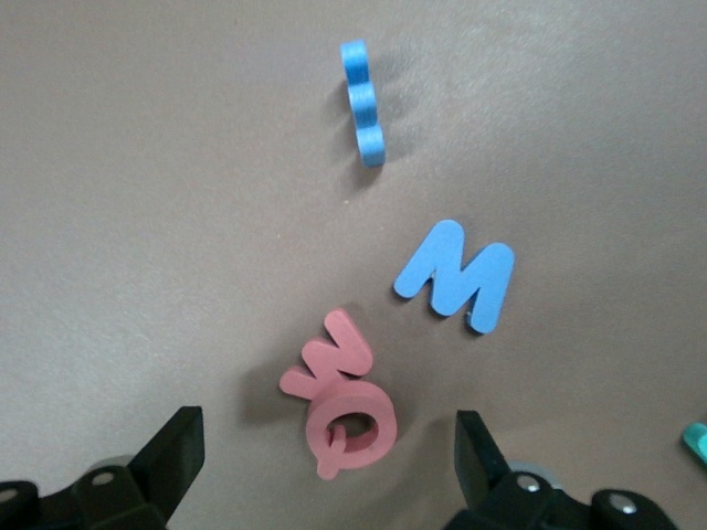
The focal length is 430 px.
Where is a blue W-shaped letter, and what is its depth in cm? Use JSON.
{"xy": [482, 281], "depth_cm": 14.9}
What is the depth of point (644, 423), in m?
0.157
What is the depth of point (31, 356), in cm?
16.4
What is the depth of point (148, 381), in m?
0.163
